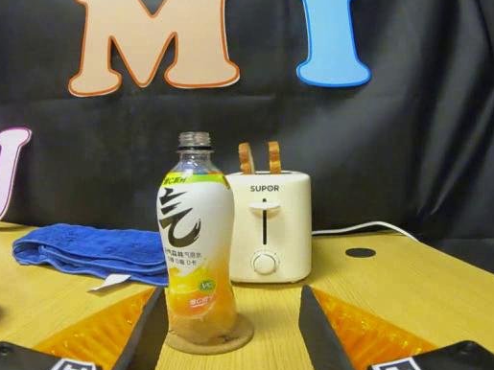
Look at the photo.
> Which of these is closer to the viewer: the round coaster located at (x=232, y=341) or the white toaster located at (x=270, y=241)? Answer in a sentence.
The round coaster located at (x=232, y=341) and the white toaster located at (x=270, y=241) differ in depth, and the closer of them is the round coaster.
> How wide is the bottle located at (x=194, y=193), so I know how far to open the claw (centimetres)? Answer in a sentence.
The physical width of the bottle located at (x=194, y=193) comes out to 5.6 cm.
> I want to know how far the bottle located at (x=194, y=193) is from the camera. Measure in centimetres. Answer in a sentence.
The depth of the bottle located at (x=194, y=193) is 22.8 cm.
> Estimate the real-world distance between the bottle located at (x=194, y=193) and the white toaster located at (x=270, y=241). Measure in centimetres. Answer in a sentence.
The real-world distance between the bottle located at (x=194, y=193) and the white toaster located at (x=270, y=241) is approximately 20.2 cm.
